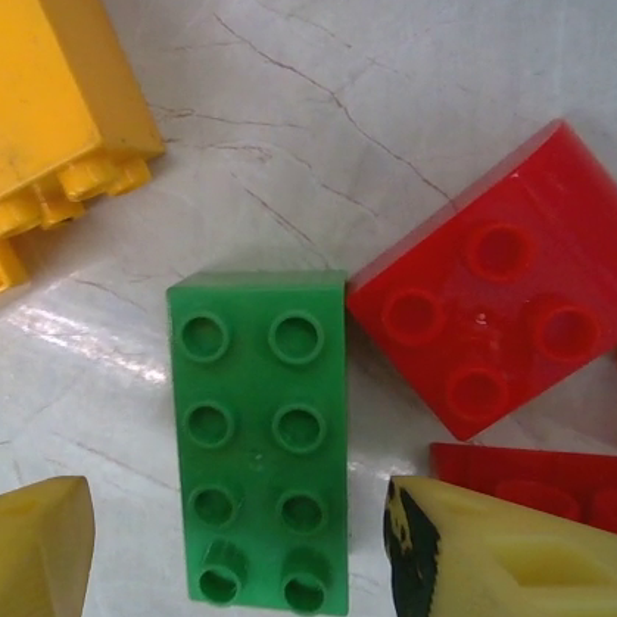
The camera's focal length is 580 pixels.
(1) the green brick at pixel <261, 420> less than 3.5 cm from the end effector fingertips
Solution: yes
